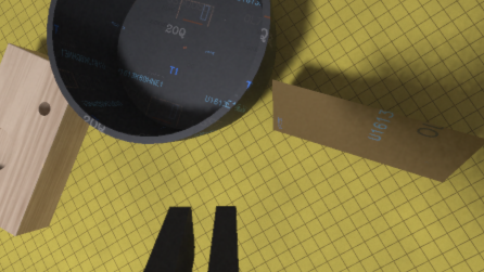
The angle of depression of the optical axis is 76°.
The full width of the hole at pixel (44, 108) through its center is 9 mm.
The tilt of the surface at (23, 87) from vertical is 90°.
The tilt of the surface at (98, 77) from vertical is 7°.
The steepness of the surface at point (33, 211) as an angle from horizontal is 90°.
